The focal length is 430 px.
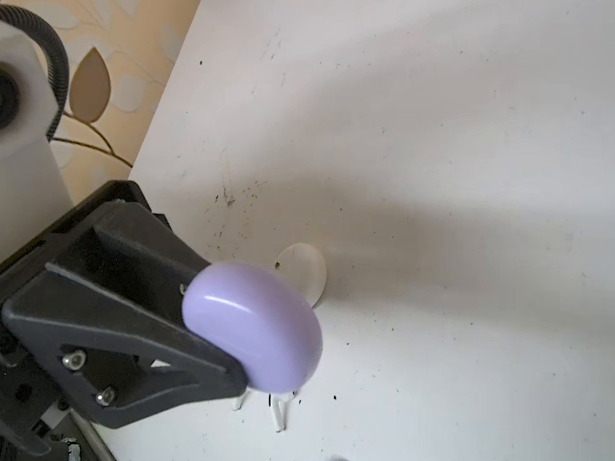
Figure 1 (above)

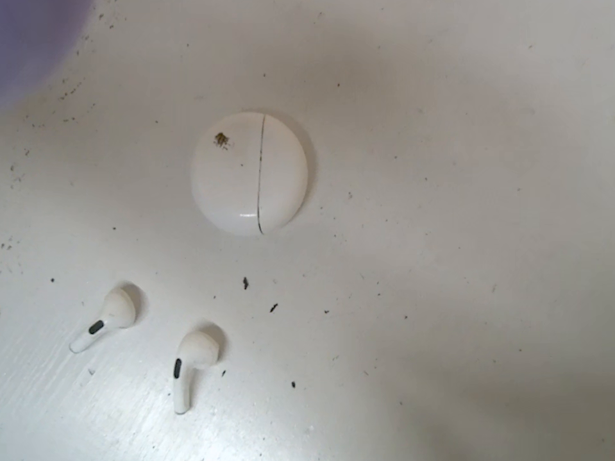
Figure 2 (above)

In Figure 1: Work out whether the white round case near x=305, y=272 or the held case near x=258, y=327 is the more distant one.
the white round case
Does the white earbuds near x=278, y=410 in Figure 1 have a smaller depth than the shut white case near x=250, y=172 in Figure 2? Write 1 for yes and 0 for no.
0
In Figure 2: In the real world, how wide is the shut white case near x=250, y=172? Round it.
5cm
